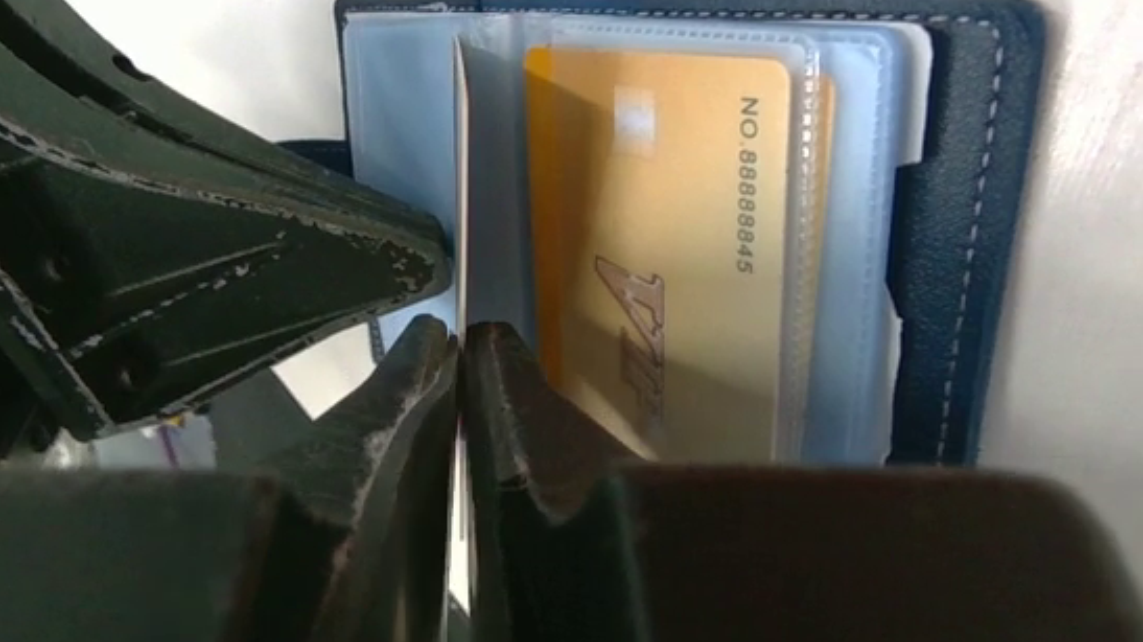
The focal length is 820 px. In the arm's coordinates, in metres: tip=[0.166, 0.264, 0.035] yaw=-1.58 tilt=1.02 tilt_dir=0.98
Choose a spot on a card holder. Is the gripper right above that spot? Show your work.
Card holder: at (955, 199)
Going straight down, the gripper lands at: (546, 307)
Offset right in the picture ≈ 0.067 m
Offset up in the picture ≈ 0.041 m
Picture right, in the arm's axes = (cos(yaw), sin(yaw)) = (cos(-1.58), sin(-1.58)) = (-0.009, -1.000)
Picture up, in the arm's axes = (-sin(yaw), cos(yaw)) = (1.000, -0.009)
Move = offset right × picture right + offset up × picture up = 0.067 × (-0.009, -1.000) + 0.041 × (1.000, -0.009) = (0.040, -0.067) m
New position = tip + move = (0.166, 0.264) + (0.040, -0.067) = (0.206, 0.197) m
Distance to move = √(0.040² + (-0.067)²) = 0.078 m
Lined up (within 0.02 m)? 0.078 ≥ 0.02, so no
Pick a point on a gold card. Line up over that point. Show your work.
Gold card: at (655, 147)
Going straight down, the gripper lands at: (546, 307)
Offset right in the picture ≈ 0.025 m
Offset up in the picture ≈ 0.038 m
Picture right, in the arm's axes = (cos(yaw), sin(yaw)) = (cos(-1.58), sin(-1.58)) = (-0.009, -1.000)
Picture up, in the arm's axes = (-sin(yaw), cos(yaw)) = (1.000, -0.009)
Move = offset right × picture right + offset up × picture up = 0.025 × (-0.009, -1.000) + 0.038 × (1.000, -0.009) = (0.038, -0.025) m
New position = tip + move = (0.166, 0.264) + (0.038, -0.025) = (0.204, 0.239) m
Distance to move = √(0.038² + (-0.025)²) = 0.045 m
Lined up already (within 0.02 m)? 0.045 ≥ 0.02, so no
